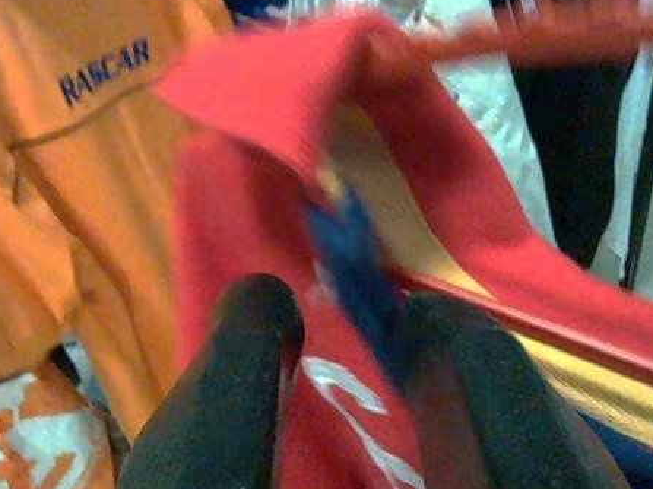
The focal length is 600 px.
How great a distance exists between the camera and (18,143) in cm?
48.4

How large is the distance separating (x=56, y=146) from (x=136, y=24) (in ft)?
0.510

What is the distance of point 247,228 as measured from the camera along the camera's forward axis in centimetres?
13.9

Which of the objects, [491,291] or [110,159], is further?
[110,159]

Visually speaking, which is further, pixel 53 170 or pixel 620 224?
pixel 620 224

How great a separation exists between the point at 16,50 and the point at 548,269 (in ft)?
1.557

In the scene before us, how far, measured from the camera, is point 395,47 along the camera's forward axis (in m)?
0.103

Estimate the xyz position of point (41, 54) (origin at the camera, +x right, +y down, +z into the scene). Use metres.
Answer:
(-0.237, -0.158, 0.487)

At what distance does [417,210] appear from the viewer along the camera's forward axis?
140mm

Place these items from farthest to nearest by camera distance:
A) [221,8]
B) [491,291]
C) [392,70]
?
[221,8] > [491,291] > [392,70]

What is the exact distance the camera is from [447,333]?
8.1cm

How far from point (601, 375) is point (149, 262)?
20.61 inches

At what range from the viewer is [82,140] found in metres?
0.520

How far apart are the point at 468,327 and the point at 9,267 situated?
0.475 metres

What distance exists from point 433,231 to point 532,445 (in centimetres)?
8.3

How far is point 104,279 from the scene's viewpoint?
0.539 m

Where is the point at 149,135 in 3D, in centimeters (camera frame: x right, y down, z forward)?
(-18.0, -11.1, 60.3)

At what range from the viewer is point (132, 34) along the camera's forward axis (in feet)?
1.876

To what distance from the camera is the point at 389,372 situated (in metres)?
0.106

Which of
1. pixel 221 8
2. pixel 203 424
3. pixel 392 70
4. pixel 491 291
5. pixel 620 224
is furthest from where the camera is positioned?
pixel 620 224

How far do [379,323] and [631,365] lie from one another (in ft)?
0.155

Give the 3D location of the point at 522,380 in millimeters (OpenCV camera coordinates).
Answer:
(23, 16, 71)

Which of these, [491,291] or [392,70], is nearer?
[392,70]
